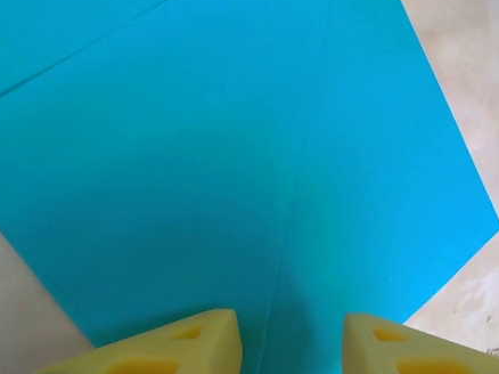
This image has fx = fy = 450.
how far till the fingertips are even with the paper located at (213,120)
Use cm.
1.5 cm
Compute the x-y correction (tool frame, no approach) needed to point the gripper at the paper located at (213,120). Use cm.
Left: 1.5 cm / up: 4.1 cm
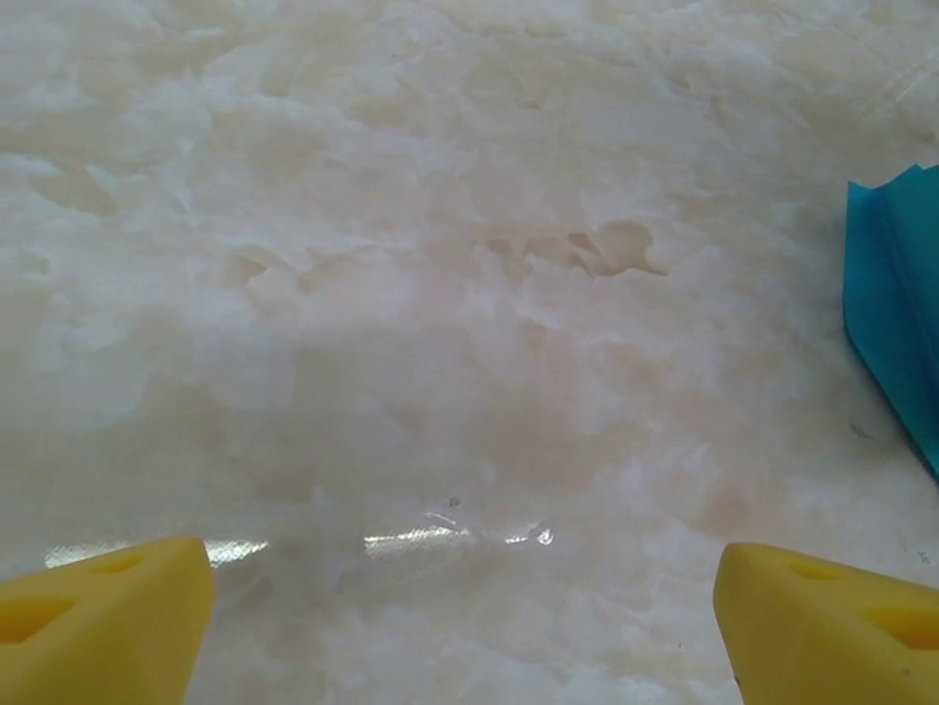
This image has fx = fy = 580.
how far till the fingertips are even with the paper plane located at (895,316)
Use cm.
17.6 cm
